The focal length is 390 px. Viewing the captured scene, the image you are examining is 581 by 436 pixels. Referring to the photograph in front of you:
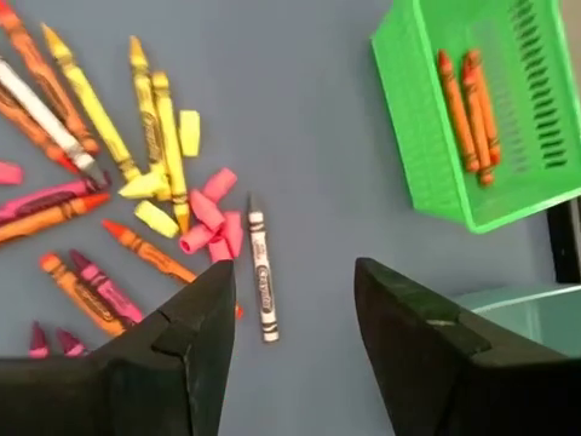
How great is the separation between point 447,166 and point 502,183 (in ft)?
0.332

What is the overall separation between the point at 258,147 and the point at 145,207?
0.078 meters

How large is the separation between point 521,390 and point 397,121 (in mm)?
242

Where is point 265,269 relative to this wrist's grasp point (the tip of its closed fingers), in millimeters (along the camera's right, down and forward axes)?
(-16, 13, 126)

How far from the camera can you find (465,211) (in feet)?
0.759

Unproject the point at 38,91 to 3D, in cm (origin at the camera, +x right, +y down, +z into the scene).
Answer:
(-13.3, -6.7, 19.5)

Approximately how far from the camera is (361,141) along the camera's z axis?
27.2 centimetres

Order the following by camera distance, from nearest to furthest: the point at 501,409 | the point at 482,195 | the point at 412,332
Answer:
the point at 501,409 < the point at 412,332 < the point at 482,195

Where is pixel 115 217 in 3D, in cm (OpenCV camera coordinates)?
(-9.6, 0.0, 20.9)

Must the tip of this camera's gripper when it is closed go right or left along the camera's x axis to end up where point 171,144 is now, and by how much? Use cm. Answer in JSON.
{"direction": "left", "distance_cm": 6.7}

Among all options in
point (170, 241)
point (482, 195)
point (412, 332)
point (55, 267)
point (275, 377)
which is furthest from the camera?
point (482, 195)

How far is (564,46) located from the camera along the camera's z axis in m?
0.266

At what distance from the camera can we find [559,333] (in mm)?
309

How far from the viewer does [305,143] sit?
0.256 m

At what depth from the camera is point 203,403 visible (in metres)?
0.071

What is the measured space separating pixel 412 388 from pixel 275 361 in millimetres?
178

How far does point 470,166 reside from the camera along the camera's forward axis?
298 mm

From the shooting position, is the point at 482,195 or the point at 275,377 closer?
the point at 275,377

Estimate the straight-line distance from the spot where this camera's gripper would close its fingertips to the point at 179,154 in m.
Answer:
0.142

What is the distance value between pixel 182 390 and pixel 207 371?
15mm

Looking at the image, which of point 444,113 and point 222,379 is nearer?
point 222,379

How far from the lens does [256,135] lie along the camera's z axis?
0.242 m

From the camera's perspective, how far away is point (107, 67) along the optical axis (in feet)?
0.685

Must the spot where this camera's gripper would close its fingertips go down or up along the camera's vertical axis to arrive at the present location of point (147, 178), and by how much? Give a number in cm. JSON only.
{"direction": "up", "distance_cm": 4.0}

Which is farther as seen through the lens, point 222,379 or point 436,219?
point 436,219

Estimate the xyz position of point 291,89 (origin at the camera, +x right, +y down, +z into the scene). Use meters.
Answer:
(0.000, -0.083, 0.253)

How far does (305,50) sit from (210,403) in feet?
0.769
